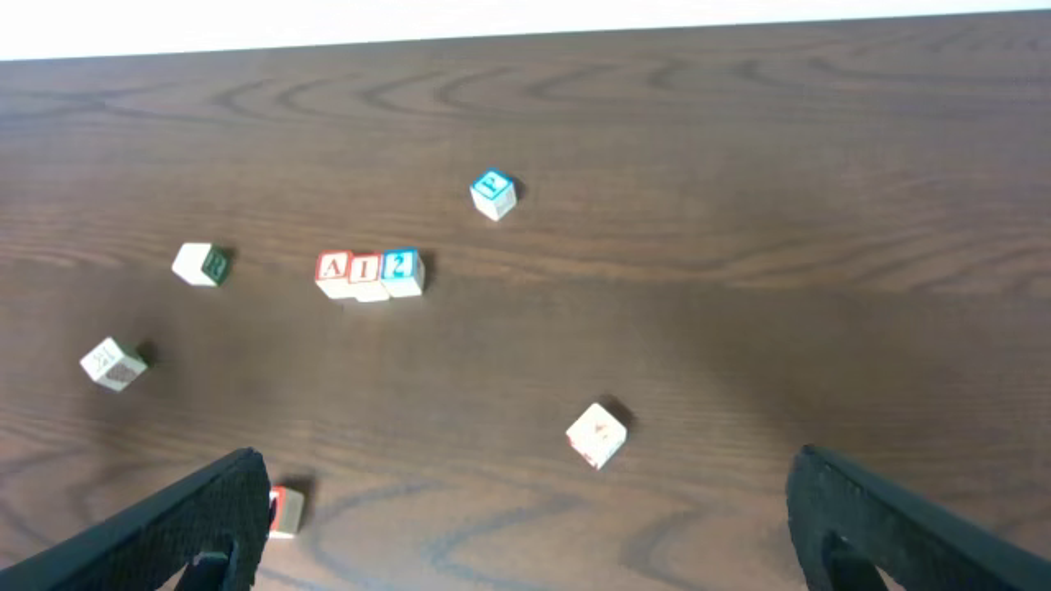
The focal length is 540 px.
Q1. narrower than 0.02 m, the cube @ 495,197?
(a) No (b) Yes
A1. (a) No

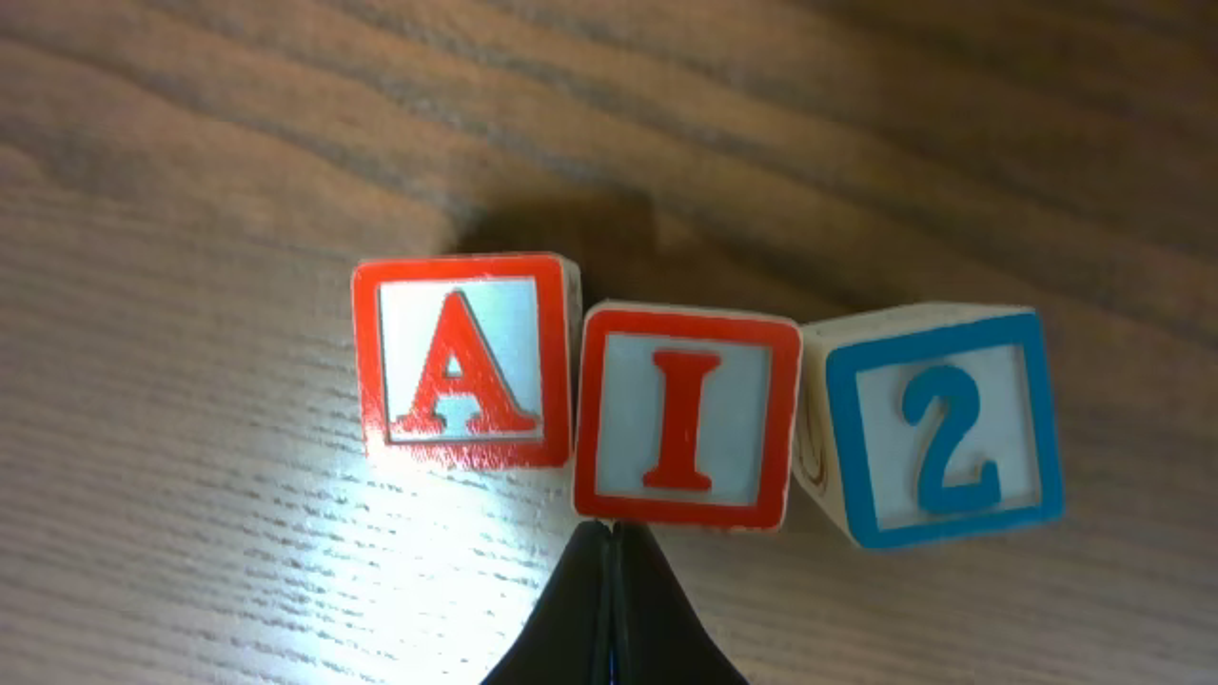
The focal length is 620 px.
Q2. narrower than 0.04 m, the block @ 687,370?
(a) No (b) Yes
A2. (b) Yes

